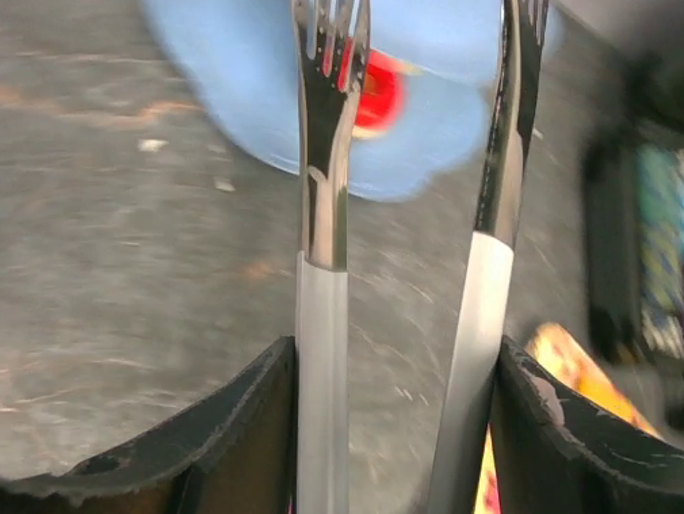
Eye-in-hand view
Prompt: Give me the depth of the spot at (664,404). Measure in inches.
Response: 20.3 in.

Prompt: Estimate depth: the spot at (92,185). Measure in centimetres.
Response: 34.5 cm.

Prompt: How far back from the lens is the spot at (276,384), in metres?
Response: 0.115 m.

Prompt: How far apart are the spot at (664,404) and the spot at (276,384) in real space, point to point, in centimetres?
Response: 52.0 cm.

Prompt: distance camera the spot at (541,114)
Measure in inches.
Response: 20.6 in.

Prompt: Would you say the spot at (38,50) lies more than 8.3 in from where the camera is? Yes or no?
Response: Yes.

